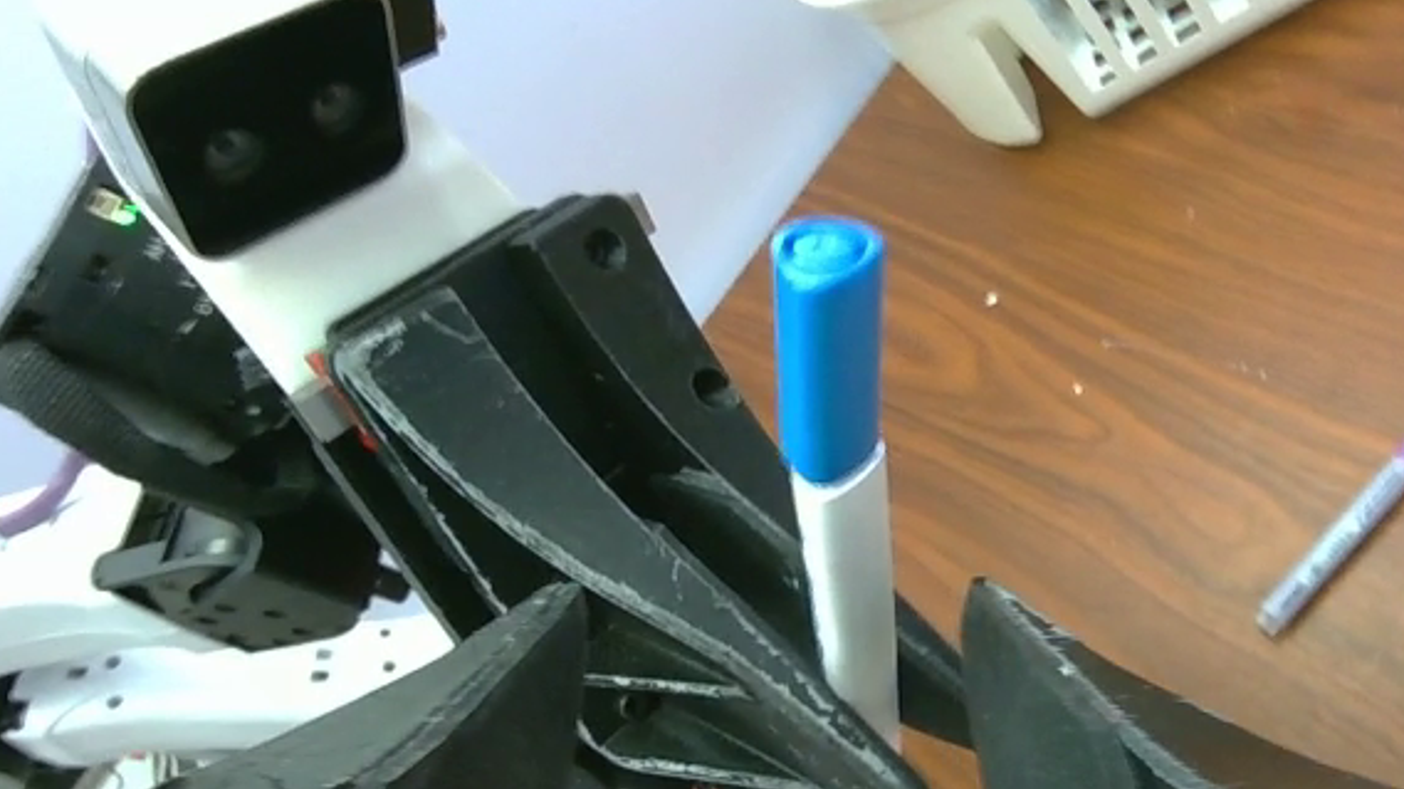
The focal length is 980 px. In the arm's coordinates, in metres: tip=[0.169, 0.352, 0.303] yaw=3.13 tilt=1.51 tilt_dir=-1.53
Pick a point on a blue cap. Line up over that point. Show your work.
Blue cap: pixel (826, 260)
Where the gripper would land: (877, 666)
Gap right in the picture ≈ 0.046 m (measured parallel to the ground, though from here the point appears left of the landing spot)
Gap up in the picture ≈ 0.006 m
Picture right, in the arm's axes = (cos(yaw), sin(yaw)) = (cos(3.13), sin(3.13)) = (-1.000, 0.012)
Picture up, in the arm's axes = (-sin(yaw), cos(yaw)) = (-0.012, -1.000)
Move = gap right · picture right + gap up · picture up = 0.046 · (-1.000, 0.012) + 0.006 · (-0.012, -1.000) = (-0.046, -0.005) m
Goal = tip + move = (0.169, 0.352) + (-0.046, -0.005) = (0.123, 0.347) m
Length of the move = √((-0.046)² + (-0.005)²) = 0.046 m
Lined up to begin with (within 0.02 m)? 0.046 ≥ 0.02, so no
